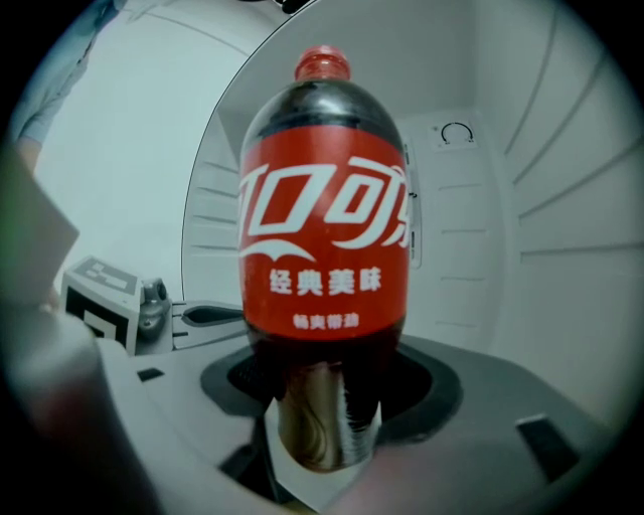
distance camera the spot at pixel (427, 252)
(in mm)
It's 181 millimeters away.
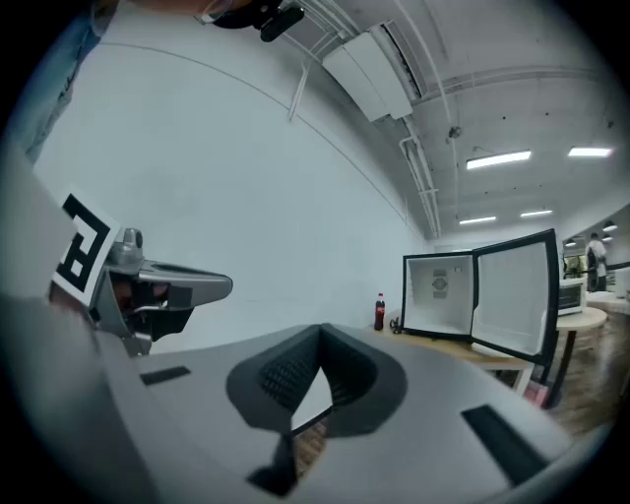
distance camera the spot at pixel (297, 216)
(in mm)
It's 815 millimeters away.
